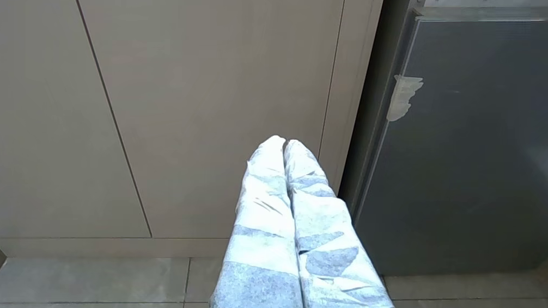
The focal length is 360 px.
Compared with the spot at pixel [102, 11], the spot at pixel [418, 276] is farther from the lens by 508 millimeters.
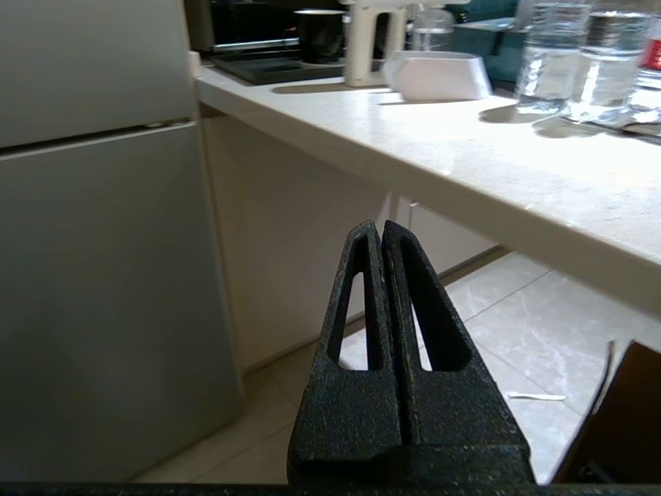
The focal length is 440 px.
Compared with the spot at pixel [330, 204], the spot at pixel [448, 250] is farther from the lens by 414 millimeters.
